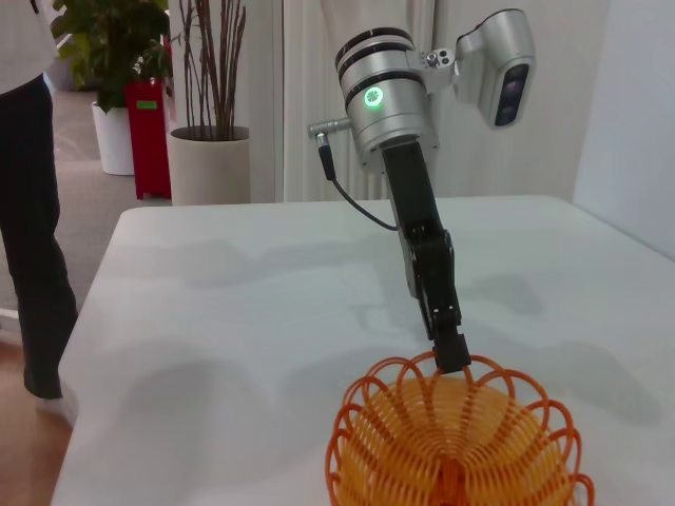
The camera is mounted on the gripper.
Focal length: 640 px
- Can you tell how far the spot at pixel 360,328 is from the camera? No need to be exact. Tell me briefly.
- 52 centimeters from the camera.
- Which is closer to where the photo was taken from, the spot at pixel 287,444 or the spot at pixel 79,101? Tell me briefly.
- I'd say the spot at pixel 287,444.
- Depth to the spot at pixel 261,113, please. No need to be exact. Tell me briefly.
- Depth: 212 centimeters.
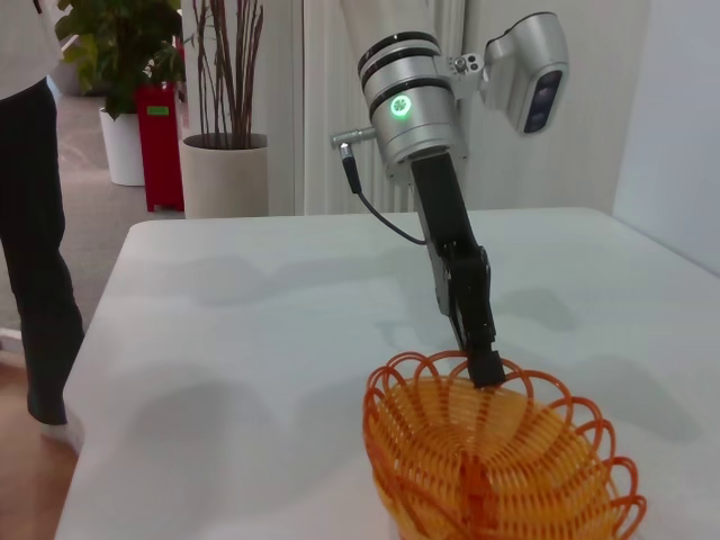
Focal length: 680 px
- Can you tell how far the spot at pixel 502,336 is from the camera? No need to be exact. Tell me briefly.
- 55 centimeters from the camera.
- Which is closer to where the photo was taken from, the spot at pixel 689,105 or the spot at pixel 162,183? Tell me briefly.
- I'd say the spot at pixel 689,105.
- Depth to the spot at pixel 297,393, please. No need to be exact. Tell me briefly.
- Depth: 46 centimeters.
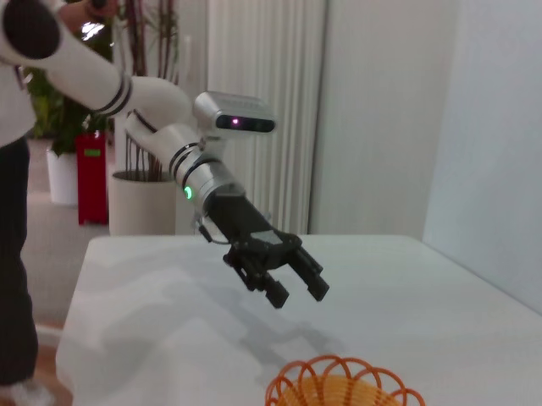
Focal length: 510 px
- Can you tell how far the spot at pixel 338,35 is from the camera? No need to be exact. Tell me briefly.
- 159 centimeters from the camera.
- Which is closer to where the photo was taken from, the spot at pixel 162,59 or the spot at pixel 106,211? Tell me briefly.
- I'd say the spot at pixel 162,59.
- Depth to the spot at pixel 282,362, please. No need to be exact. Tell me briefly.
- Depth: 52 centimeters.
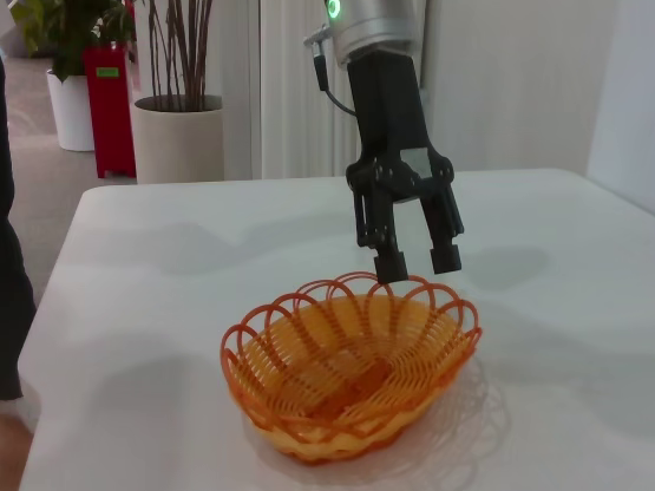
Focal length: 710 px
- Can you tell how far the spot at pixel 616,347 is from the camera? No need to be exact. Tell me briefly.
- 49 centimeters from the camera.
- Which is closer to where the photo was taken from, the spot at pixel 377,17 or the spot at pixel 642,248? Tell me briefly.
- I'd say the spot at pixel 377,17.
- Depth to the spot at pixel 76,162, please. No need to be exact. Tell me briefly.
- Depth: 313 centimeters.
